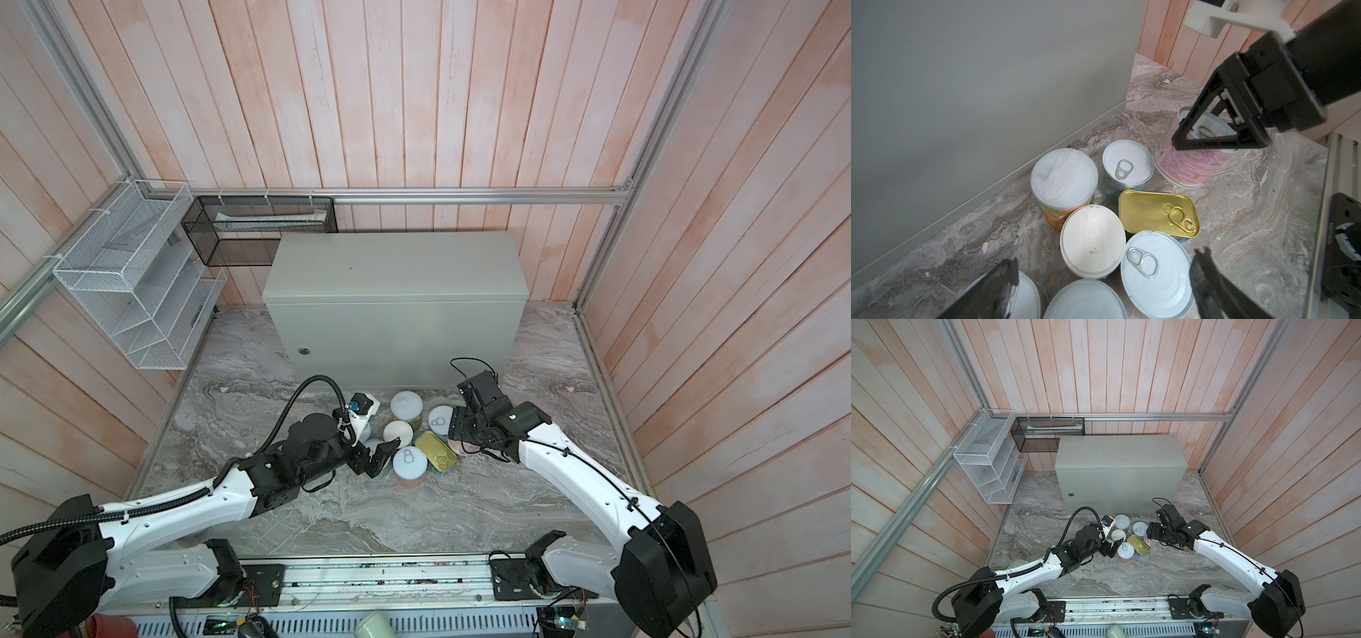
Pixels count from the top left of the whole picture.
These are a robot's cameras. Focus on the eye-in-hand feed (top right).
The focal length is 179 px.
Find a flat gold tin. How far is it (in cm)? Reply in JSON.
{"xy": [1152, 213], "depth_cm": 22.8}
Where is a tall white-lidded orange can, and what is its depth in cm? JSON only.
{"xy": [1063, 177], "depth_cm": 20.2}
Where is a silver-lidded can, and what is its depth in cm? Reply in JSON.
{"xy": [1027, 296], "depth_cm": 15.9}
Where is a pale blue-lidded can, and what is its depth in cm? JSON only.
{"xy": [1154, 271], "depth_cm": 17.9}
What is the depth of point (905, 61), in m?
0.133
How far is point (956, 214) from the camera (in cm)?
24.3
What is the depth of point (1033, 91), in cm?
22.5
